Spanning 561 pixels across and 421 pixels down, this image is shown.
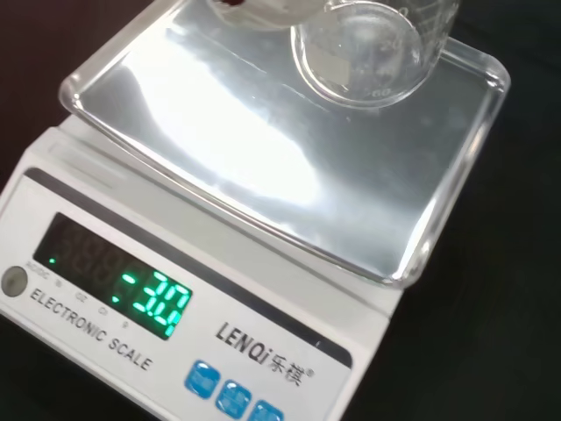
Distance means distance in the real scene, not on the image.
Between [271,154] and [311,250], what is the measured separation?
2.11 inches

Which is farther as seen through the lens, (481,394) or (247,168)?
(481,394)

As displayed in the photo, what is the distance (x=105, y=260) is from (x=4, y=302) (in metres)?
0.053

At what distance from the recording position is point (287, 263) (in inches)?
9.70

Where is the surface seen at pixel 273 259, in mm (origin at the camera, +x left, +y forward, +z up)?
(4, 247, -22)

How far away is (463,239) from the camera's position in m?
0.334

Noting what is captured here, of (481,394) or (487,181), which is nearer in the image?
(481,394)

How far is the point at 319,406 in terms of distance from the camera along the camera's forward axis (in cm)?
23.2

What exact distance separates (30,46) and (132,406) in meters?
0.250

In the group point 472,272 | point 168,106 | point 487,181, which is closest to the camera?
point 168,106

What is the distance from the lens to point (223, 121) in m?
0.266

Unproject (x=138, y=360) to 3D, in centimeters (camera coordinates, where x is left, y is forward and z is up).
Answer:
(6.6, 24.5, -6.8)

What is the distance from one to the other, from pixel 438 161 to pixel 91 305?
7.11 inches

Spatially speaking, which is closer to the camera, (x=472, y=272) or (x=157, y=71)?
(x=157, y=71)

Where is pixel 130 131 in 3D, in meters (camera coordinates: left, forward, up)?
(0.073, 0.255, 0.038)

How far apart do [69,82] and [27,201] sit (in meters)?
0.061

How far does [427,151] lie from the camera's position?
0.270 meters

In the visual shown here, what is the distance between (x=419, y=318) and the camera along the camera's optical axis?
30.7 centimetres

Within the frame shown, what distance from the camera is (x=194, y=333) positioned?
0.243m

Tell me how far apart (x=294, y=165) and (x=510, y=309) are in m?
0.161

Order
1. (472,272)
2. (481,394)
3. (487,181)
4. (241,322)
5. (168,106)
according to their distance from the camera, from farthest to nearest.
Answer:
(487,181), (472,272), (481,394), (168,106), (241,322)

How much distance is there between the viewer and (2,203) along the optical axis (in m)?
0.263

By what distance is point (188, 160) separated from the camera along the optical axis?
0.824 feet
